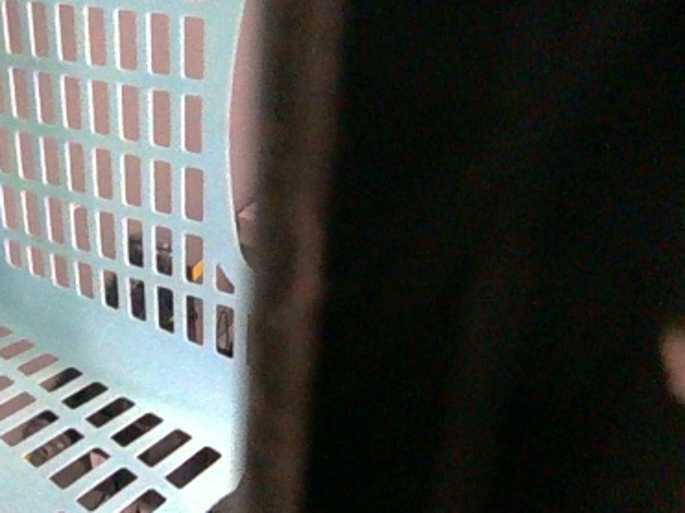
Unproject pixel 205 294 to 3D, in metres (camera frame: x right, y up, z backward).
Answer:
(-0.052, -0.014, -0.275)

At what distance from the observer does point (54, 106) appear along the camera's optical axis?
27.4 cm

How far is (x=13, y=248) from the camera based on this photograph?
0.307m

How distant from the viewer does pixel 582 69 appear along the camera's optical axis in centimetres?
9.6

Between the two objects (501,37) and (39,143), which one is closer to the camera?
(501,37)

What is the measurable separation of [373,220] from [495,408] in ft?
0.098

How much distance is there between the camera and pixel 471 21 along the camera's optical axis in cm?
9.4

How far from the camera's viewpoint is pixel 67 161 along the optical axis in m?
0.281

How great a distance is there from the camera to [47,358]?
0.303 m

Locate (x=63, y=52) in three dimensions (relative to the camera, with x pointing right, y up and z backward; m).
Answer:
(-0.103, 0.076, -0.265)

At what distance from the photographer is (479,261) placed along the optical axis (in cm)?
9.9

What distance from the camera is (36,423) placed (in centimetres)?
26.9

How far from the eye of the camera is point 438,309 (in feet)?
0.326

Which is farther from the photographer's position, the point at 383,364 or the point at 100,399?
the point at 100,399

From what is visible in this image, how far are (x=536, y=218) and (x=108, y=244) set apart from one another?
0.730 feet

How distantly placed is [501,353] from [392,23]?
0.148 feet

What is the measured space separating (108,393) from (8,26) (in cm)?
14.8

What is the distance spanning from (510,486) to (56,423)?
0.217 metres

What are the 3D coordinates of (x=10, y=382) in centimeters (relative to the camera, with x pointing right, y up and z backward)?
(-13.4, -5.1, -28.3)

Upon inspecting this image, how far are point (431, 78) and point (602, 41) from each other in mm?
21

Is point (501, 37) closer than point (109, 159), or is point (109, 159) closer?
point (501, 37)
